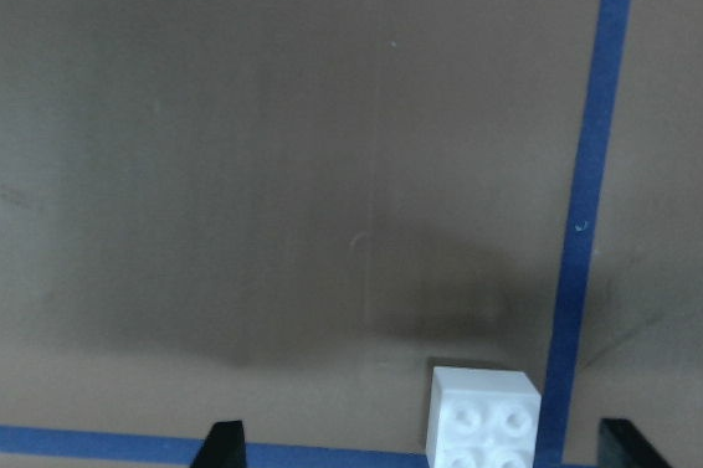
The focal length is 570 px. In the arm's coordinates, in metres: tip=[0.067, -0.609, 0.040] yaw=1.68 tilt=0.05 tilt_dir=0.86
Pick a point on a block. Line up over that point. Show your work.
Block: pixel (485, 426)
Where the gripper would land: (412, 372)
Gap right in the picture ≈ 0.022 m
Gap up in the picture ≈ -0.010 m
Picture right, in the arm's axes = (cos(yaw), sin(yaw)) = (cos(1.68), sin(1.68)) = (-0.109, 0.994)
Picture up, in the arm's axes = (-sin(yaw), cos(yaw)) = (-0.994, -0.109)
Move = gap right × picture right + gap up × picture up = 0.022 × (-0.109, 0.994) + (-0.010) × (-0.994, -0.109) = (0.008, 0.023) m
Goal = tip + move = (0.067, -0.609) + (0.008, 0.023) = (0.075, -0.586) m
Length of the move = √(0.008² + 0.023²) = 0.024 m
Lined up before the move (within 0.02 m)? 0.024 ≥ 0.02, so no
